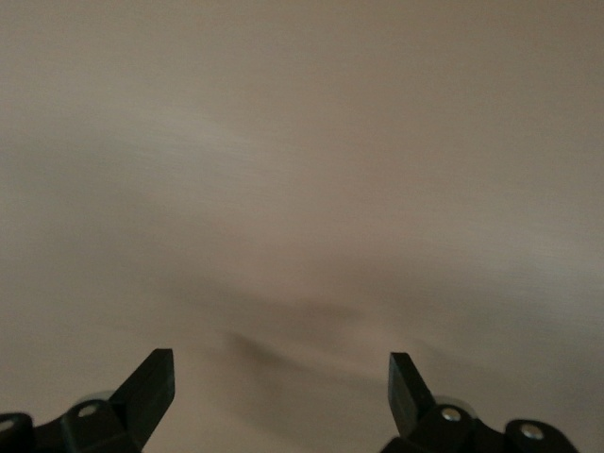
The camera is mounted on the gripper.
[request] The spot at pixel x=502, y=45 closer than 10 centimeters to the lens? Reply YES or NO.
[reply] NO
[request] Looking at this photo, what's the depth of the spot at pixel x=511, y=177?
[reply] 17.9 centimeters
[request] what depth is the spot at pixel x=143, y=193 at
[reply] 19.4 centimeters
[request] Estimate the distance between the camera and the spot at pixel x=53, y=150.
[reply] 19.8 centimeters
